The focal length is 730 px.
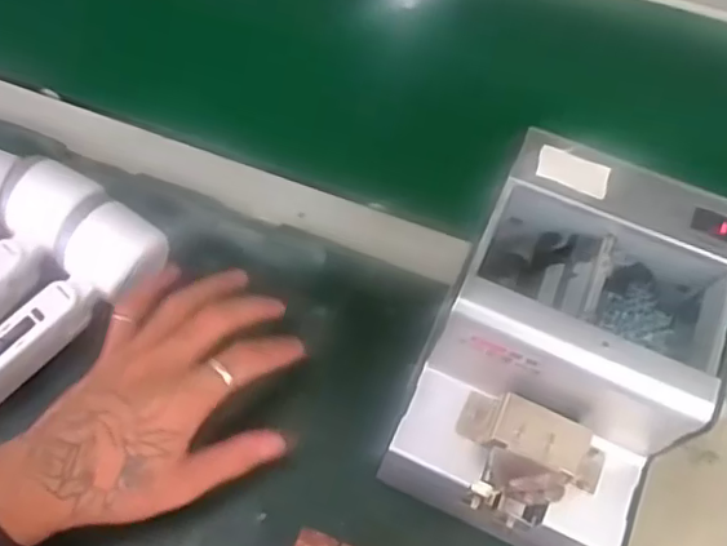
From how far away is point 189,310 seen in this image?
425 mm

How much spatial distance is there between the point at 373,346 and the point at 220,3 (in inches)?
34.19

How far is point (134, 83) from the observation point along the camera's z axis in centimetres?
107.4

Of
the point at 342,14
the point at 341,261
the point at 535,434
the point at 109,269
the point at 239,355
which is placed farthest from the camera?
the point at 342,14

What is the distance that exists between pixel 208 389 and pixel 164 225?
5.98 inches

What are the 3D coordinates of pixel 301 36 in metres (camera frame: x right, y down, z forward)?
(-0.113, -0.418, 1.283)

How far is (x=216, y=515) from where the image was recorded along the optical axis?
43.3 cm

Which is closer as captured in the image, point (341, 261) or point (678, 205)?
point (678, 205)

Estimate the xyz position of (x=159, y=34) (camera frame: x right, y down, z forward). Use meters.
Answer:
(-0.315, -0.367, 1.091)

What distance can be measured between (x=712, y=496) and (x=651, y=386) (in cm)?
17.1

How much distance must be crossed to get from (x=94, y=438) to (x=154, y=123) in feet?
2.763

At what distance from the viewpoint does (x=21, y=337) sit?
1.399 feet

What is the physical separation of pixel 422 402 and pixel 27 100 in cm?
39.5

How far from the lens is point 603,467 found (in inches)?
15.19

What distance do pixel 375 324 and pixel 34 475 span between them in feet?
0.757

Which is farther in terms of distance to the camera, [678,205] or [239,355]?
[239,355]

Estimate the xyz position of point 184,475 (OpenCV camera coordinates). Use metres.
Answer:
(-0.100, 0.112, 0.397)

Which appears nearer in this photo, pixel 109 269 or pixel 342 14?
pixel 109 269

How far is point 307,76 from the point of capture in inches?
51.34

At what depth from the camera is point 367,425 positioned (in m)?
0.468

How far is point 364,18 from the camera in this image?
52.02 inches

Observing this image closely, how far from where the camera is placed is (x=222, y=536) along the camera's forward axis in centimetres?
43.0

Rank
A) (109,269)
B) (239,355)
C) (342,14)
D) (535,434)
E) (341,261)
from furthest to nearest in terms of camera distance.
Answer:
(342,14), (341,261), (109,269), (239,355), (535,434)
